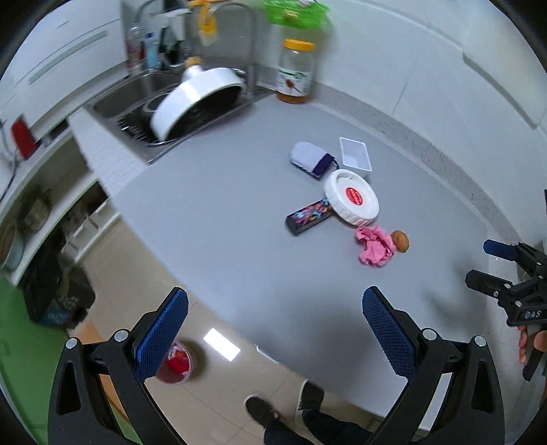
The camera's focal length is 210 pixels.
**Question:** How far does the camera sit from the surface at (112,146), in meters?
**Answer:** It's roughly 0.35 m from the lens.

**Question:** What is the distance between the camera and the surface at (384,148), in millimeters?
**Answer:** Depth: 423 mm.

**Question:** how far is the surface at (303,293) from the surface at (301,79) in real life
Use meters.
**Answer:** Just about 0.47 m.

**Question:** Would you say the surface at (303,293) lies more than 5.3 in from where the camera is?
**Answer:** Yes

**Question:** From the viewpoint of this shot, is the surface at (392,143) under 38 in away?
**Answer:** Yes

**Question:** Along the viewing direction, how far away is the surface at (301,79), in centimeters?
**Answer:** 40 cm from the camera.

